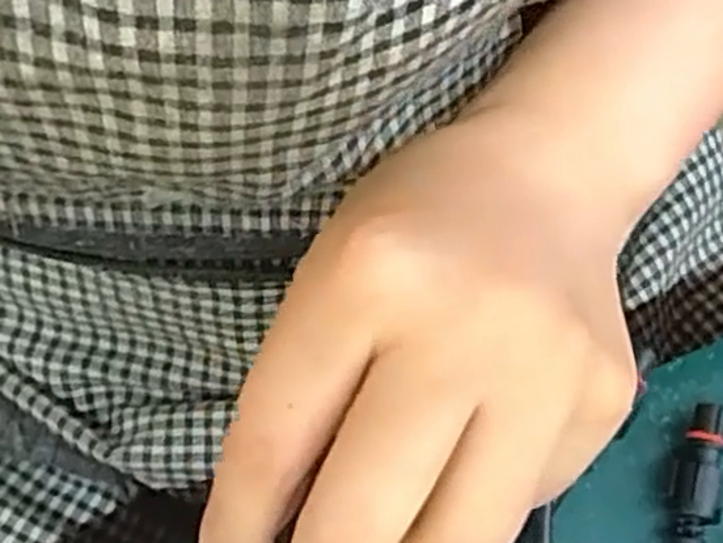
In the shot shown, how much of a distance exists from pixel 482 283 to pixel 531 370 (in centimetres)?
1.9

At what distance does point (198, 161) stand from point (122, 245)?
0.10 metres

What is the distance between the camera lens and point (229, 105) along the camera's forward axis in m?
0.16

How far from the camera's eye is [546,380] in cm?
16.2

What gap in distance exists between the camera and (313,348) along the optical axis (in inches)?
6.18

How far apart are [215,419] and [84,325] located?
56 millimetres

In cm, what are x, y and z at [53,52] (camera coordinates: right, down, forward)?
(-5.1, -3.6, 15.4)

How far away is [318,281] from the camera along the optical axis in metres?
0.16

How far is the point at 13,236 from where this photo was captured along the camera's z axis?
28.4 cm

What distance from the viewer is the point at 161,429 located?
0.31 m

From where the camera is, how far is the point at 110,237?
0.912ft

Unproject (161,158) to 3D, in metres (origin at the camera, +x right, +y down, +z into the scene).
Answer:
(-0.039, -0.022, 0.182)

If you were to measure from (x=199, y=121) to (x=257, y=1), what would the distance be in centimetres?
3.2

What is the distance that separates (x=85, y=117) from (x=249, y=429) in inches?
2.57

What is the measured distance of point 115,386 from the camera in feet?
1.06

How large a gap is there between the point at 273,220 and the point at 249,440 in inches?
4.61

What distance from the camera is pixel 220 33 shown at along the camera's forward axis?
0.483 ft

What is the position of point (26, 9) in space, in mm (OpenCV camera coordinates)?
(-53, -41, 149)
